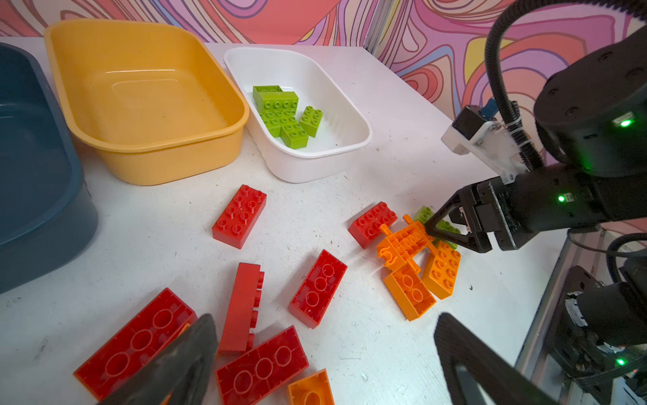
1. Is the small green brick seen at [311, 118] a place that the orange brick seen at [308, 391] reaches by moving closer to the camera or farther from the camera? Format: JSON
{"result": "farther"}
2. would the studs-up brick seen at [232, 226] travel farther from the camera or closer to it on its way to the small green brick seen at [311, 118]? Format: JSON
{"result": "farther"}
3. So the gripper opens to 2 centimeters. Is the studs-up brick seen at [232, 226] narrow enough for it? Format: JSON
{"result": false}
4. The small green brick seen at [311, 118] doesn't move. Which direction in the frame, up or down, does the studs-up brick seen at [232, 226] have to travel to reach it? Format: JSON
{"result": "up"}
